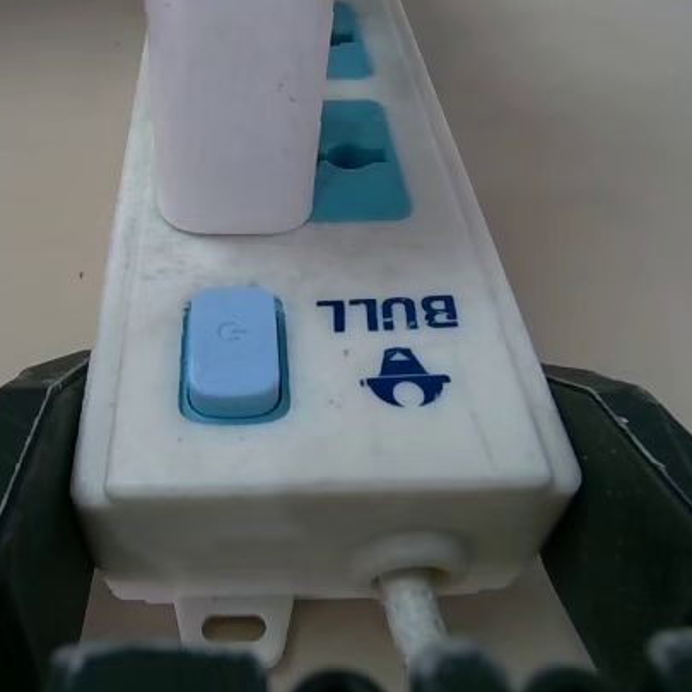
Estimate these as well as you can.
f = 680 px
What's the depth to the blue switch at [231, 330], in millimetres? roughly 80 mm
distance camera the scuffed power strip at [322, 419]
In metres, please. roughly 0.074 m
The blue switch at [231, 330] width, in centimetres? roughly 1.1 cm
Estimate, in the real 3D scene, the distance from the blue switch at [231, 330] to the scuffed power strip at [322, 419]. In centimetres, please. roughly 1.5 cm
